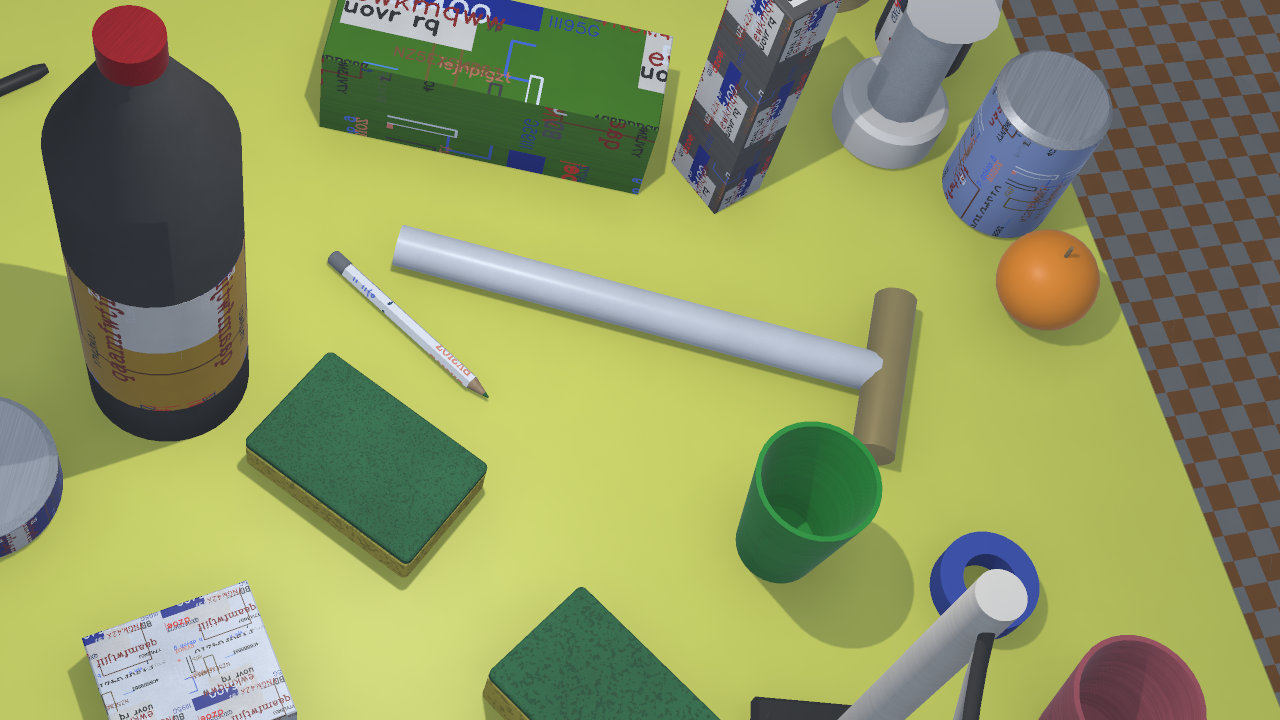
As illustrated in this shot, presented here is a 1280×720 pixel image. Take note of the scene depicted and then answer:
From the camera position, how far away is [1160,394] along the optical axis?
6.761 feet

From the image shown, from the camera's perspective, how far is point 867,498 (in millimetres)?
956

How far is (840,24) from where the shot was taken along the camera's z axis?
1.210 m

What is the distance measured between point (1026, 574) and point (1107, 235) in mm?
1216

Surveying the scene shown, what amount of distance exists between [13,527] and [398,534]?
0.198 m

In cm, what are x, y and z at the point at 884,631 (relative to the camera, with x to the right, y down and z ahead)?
(14.0, 15.5, 100.9)

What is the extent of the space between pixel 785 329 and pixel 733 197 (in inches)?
4.10

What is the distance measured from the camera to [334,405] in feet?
3.220

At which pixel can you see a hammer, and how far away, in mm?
[697,324], 1052 mm

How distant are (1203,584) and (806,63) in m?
0.393

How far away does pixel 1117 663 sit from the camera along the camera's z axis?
96.4cm

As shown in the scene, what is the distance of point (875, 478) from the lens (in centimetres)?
94.9

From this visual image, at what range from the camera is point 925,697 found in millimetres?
805

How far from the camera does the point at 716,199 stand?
1107 mm

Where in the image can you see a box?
(499, 85)

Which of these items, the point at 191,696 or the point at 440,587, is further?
the point at 440,587

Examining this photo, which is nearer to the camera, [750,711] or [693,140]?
[750,711]

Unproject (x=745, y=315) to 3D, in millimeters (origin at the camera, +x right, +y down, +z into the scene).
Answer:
(65, -27, 1089)

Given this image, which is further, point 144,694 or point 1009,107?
point 1009,107
